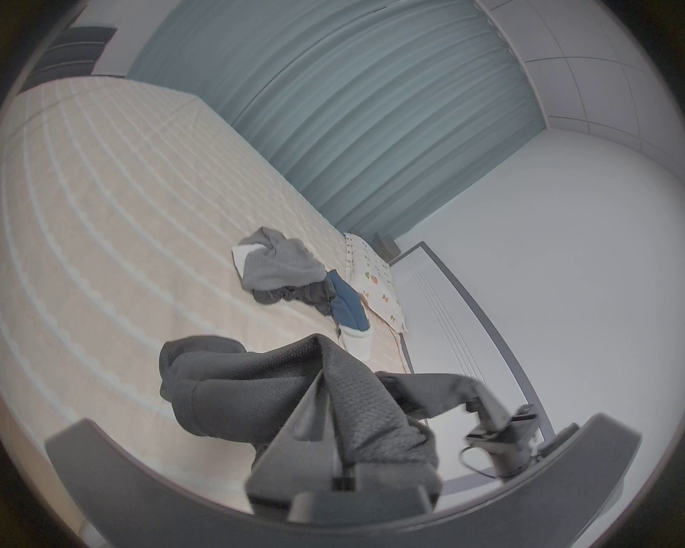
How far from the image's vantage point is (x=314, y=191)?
1.436 m

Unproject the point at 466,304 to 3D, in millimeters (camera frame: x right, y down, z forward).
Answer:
(628, 154, 820)

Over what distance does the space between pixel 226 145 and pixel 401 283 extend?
132.1 cm

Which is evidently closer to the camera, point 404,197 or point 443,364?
point 443,364

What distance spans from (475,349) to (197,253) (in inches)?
39.47

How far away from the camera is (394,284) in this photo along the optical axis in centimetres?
130.0

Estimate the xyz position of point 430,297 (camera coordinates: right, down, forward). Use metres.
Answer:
(0.516, 0.138, 1.008)

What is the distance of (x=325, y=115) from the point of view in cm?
109.6

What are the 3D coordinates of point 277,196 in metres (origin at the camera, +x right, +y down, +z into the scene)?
(-0.311, -0.377, 0.828)

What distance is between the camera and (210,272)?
1.085 ft

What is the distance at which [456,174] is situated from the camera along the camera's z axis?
1.380m

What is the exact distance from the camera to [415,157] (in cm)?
130.0

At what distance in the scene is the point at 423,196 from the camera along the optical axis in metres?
1.505

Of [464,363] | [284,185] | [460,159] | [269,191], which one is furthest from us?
[460,159]

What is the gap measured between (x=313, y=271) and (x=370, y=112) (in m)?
1.381

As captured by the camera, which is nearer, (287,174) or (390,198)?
(287,174)

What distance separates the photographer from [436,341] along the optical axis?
81.4 cm

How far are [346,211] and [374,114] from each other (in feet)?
2.679

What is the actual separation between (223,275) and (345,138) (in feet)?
4.473

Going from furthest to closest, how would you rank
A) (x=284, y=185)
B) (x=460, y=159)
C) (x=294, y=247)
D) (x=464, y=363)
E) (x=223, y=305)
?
(x=460, y=159) > (x=284, y=185) > (x=464, y=363) > (x=294, y=247) > (x=223, y=305)

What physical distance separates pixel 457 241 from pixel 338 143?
1.138 meters

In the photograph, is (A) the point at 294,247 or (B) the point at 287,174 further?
(B) the point at 287,174

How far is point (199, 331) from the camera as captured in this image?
0.825ft
